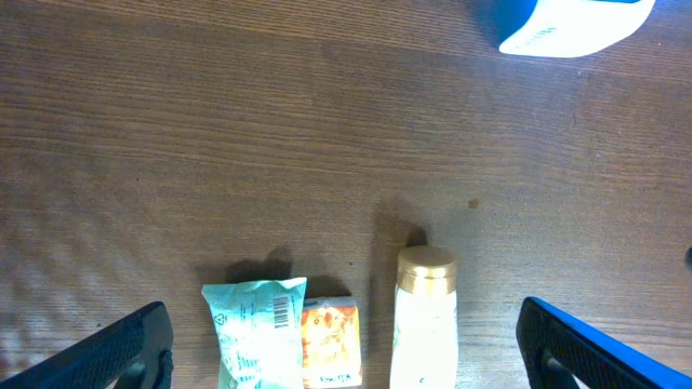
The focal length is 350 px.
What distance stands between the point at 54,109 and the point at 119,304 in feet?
0.524

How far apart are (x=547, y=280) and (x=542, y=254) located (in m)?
0.029

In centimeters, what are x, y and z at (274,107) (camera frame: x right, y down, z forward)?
(-5.9, -7.0, 28.2)

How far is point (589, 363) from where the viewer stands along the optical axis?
0.225ft

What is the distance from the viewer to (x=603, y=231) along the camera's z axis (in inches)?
13.56

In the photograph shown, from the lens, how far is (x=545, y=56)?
1.010ft

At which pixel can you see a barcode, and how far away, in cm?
[283,311], 27.4 cm

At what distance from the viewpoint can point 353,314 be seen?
0.292 meters

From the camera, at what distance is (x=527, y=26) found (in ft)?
0.836

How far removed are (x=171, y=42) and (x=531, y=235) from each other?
13.85 inches

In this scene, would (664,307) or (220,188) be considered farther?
(664,307)

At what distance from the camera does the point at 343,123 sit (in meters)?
0.292

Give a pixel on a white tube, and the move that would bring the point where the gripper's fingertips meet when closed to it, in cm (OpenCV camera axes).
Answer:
[425, 318], offset (5.7, 5.6, 16.0)

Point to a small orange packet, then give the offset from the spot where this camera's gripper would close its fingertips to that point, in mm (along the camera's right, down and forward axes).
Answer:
(329, 345), offset (-15, 90, 194)

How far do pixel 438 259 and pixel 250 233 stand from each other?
0.505ft

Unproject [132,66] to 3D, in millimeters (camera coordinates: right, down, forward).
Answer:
(-163, -97, 262)

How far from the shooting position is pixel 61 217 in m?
0.271

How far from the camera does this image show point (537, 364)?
8.6 cm

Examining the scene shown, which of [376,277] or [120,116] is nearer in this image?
[120,116]

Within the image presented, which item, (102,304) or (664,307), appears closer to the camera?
(102,304)

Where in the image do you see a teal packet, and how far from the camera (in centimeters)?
[256, 331], 27.0 centimeters
